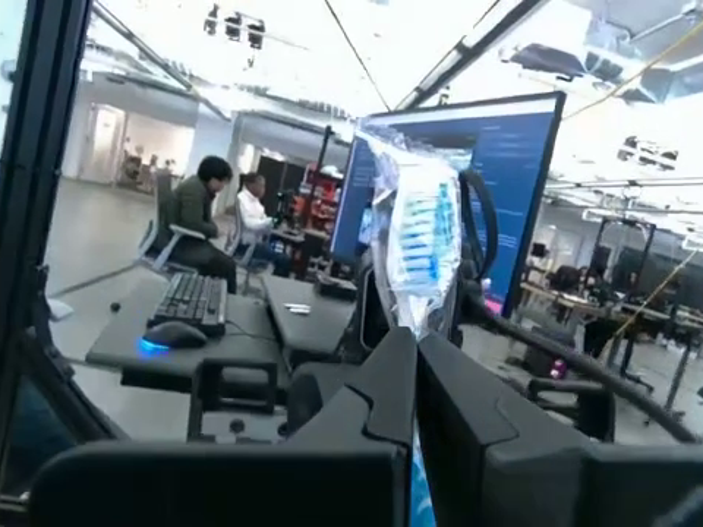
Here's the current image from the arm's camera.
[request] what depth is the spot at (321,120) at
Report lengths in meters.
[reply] 4.829 meters.
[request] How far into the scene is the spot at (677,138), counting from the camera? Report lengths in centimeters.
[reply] 452.4 centimeters.
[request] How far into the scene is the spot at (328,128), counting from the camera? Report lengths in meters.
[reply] 4.828 meters.
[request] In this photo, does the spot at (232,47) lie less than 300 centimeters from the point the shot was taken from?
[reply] No.
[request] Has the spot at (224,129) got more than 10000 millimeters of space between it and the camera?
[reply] No.
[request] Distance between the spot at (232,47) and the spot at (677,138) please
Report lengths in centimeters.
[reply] 445.5 centimeters.
